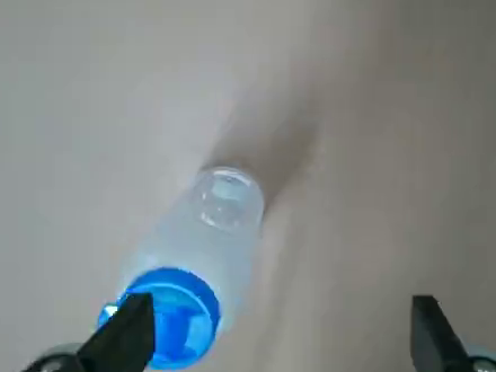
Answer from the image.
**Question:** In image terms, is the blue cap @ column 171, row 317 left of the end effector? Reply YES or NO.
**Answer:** YES

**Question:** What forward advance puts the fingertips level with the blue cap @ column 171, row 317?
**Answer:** 3.4 inches more.

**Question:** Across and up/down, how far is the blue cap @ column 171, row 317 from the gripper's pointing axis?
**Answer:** You'd move 2.8 inches to the left and 2.0 inches down.

